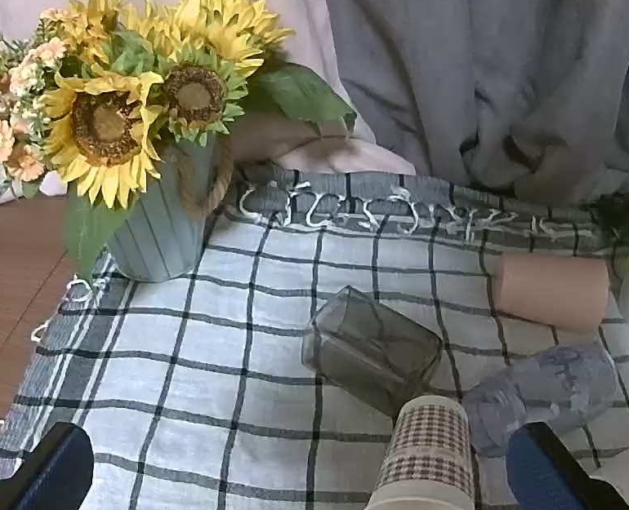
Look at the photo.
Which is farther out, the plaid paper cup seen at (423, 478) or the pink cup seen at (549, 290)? The pink cup
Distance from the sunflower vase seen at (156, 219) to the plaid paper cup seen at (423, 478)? Around 307 mm
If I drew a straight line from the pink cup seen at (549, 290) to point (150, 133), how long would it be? Around 369 mm
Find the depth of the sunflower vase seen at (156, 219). Around 429 mm
